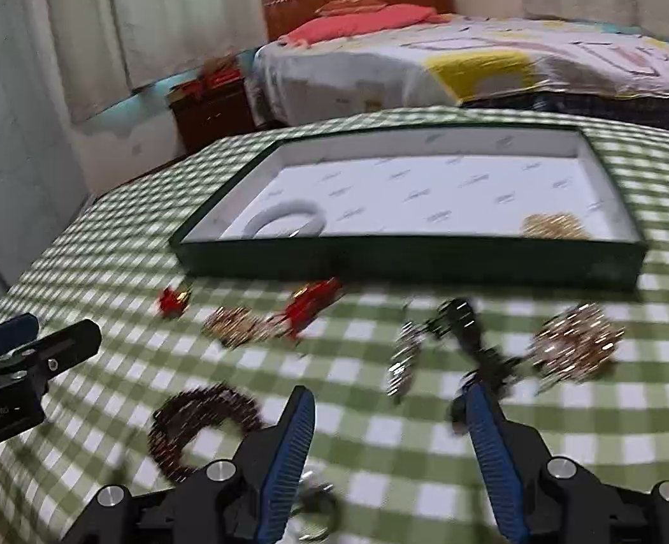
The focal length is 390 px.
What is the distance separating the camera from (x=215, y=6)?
6.437ft

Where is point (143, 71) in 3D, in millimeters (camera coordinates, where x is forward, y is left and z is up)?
(1987, 1224, 1241)

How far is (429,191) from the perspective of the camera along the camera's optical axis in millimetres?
323

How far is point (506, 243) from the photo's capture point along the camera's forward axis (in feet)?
0.623

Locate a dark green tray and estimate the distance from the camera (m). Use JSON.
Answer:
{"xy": [401, 263], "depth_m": 0.223}

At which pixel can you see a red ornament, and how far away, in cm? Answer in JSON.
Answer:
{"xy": [309, 308], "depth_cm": 23.0}

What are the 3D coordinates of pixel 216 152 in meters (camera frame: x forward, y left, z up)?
(0.596, 0.194, 0.194)

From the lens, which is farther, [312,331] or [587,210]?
[587,210]

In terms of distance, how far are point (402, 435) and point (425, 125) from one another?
0.312 meters

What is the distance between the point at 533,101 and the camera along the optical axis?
61.1 cm

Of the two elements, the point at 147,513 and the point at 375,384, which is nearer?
the point at 147,513

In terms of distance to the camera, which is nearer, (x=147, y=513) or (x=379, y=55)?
(x=147, y=513)

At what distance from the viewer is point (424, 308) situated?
217 millimetres

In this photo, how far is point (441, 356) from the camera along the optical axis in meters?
0.187

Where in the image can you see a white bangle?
(285, 220)

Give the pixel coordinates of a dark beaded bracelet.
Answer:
(197, 423)

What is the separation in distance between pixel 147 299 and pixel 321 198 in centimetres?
17.9

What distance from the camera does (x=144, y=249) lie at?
38.0cm

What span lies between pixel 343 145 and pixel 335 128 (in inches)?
5.39

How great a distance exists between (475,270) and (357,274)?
0.071 metres

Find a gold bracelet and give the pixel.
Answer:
(236, 326)

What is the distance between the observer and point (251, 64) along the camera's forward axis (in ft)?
7.382
